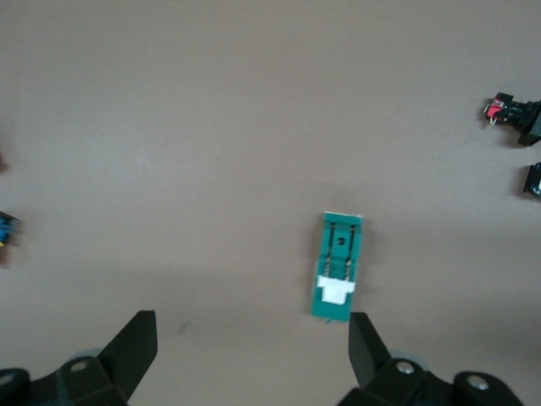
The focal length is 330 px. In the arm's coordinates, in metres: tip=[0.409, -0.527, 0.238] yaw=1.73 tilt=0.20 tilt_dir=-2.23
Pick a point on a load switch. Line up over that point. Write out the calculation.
Load switch: pixel (338, 265)
Spot straight below the gripper: (292, 267)
Gap right in the picture ≈ 0.054 m
Gap up in the picture ≈ 0.007 m
Picture right, in the arm's axes = (cos(yaw), sin(yaw)) = (cos(1.73), sin(1.73)) = (-0.159, 0.987)
Picture up, in the arm's axes = (-sin(yaw), cos(yaw)) = (-0.987, -0.159)
Move = gap right * picture right + gap up * picture up = 0.054 * (-0.159, 0.987) + 0.007 * (-0.987, -0.159) = (-0.015, 0.052) m
New position = tip + move = (0.409, -0.527) + (-0.015, 0.052) = (0.394, -0.475) m
Distance to move = sqrt((-0.015)^2 + 0.052^2) = 0.054 m
Lined up before moving (within 0.02 m)? 0.054 >= 0.02, so no
